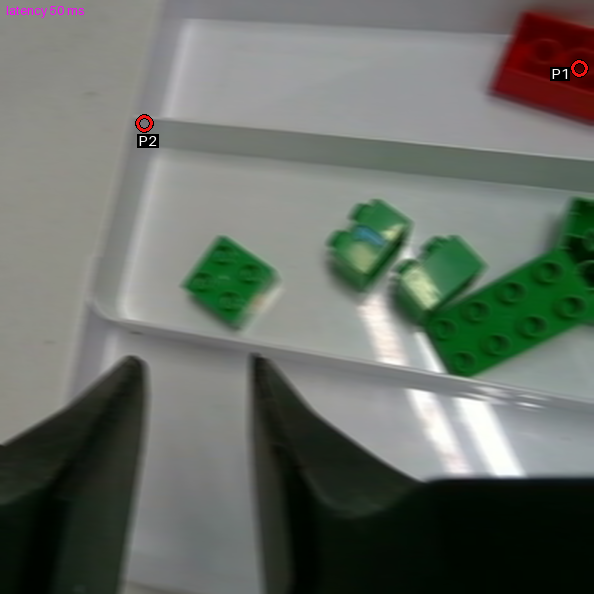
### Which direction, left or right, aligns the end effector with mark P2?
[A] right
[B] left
B

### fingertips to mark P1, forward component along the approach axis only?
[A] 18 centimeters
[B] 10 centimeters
A

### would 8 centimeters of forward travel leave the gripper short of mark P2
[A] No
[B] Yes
B

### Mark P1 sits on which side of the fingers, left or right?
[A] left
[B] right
B

